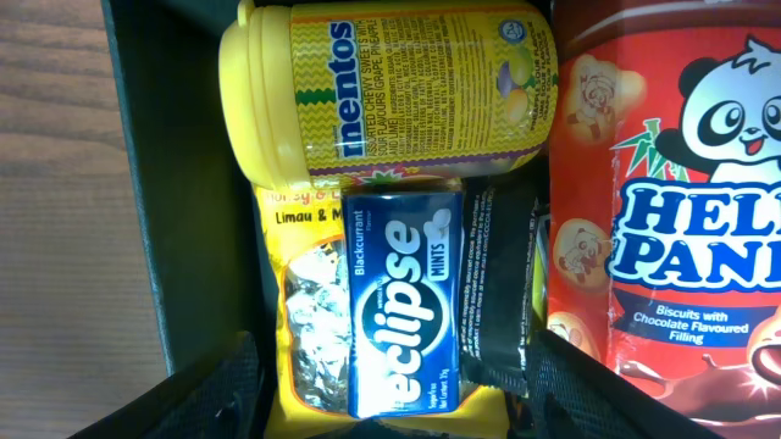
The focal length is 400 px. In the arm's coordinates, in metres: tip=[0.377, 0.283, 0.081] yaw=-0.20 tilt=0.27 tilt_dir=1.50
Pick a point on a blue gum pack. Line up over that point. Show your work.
Blue gum pack: at (405, 224)
Where the gripper would land: (390, 308)
Gap right in the picture ≈ 0.003 m
Gap up in the picture ≈ 0.028 m
Picture right, in the arm's axes = (cos(yaw), sin(yaw)) = (cos(-0.20), sin(-0.20)) = (0.980, -0.199)
Picture up, in the arm's axes = (-sin(yaw), cos(yaw)) = (0.199, 0.980)
Move = gap right * picture right + gap up * picture up = 0.003 * (0.980, -0.199) + 0.028 * (0.199, 0.980) = (0.009, 0.027) m
Goal = tip + move = (0.377, 0.283) + (0.009, 0.027) = (0.386, 0.310) m
Length of the move = sqrt(0.009^2 + 0.027^2) = 0.028 m
Already lined up (within 0.02 m)? 0.028 >= 0.02, so no
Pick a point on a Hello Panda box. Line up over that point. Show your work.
Hello Panda box: at (665, 281)
Where the gripper would land: (390, 308)
Gap right in the picture ≈ 0.070 m
Gap up in the picture ≈ 0.018 m
Picture right, in the arm's axes = (cos(yaw), sin(yaw)) = (cos(-0.20), sin(-0.20)) = (0.980, -0.199)
Picture up, in the arm's axes = (-sin(yaw), cos(yaw)) = (0.199, 0.980)
Move = gap right * picture right + gap up * picture up = 0.070 * (0.980, -0.199) + 0.018 * (0.199, 0.980) = (0.072, 0.004) m
Goal = tip + move = (0.377, 0.283) + (0.072, 0.004) = (0.449, 0.287) m
Length of the move = sqrt(0.072^2 + 0.004^2) = 0.072 m
Already lined up (within 0.02 m)? 0.072 >= 0.02, so no
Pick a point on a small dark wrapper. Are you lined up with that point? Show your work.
Small dark wrapper: at (503, 196)
Where the gripper would land: (390, 308)
Gap right in the picture ≈ 0.037 m
Gap up in the picture ≈ 0.036 m
Picture right, in the arm's axes = (cos(yaw), sin(yaw)) = (cos(-0.20), sin(-0.20)) = (0.980, -0.199)
Picture up, in the arm's axes = (-sin(yaw), cos(yaw)) = (0.199, 0.980)
Move = gap right * picture right + gap up * picture up = 0.037 * (0.980, -0.199) + 0.036 * (0.199, 0.980) = (0.043, 0.028) m
Goal = tip + move = (0.377, 0.283) + (0.043, 0.028) = (0.420, 0.311) m
Length of the move = sqrt(0.043^2 + 0.028^2) = 0.051 m
Lined up (within 0.02 m)? 0.051 >= 0.02, so no
